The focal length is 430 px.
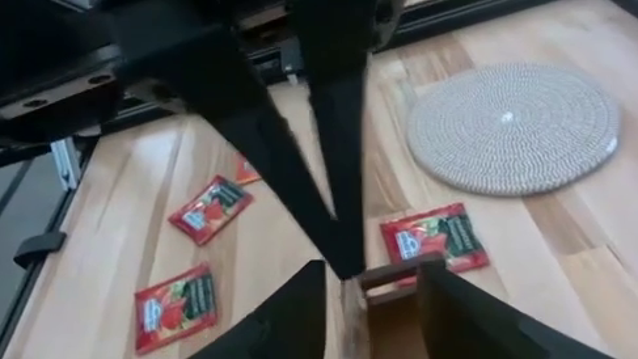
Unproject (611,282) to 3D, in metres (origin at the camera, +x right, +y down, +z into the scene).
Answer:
(0.205, 0.072, 0.287)

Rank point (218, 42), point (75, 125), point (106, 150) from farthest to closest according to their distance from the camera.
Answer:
point (106, 150), point (75, 125), point (218, 42)

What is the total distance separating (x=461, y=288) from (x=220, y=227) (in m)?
0.37

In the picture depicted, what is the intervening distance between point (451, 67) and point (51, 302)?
0.51 metres

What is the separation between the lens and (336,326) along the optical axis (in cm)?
32.2

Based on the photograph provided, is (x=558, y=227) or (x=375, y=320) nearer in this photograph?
(x=375, y=320)

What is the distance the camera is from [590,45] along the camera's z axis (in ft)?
1.57

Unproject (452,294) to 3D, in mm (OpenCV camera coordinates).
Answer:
(27, 23, 83)

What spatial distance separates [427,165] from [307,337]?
13.92 inches

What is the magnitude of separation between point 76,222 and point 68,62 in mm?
453

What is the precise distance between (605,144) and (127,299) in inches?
17.90

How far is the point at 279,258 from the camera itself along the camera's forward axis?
385 millimetres

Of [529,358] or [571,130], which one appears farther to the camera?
[571,130]

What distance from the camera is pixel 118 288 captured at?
414 millimetres

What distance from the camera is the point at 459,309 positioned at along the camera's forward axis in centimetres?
7.7

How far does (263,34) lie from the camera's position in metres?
0.13

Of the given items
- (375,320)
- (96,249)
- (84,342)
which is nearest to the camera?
(375,320)

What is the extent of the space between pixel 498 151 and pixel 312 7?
340mm

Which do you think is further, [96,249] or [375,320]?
[96,249]

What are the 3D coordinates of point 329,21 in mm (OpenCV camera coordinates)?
(3, -37, 102)

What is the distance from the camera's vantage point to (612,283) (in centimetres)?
28.6

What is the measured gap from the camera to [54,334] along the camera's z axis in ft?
1.29

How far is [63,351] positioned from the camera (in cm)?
37.8
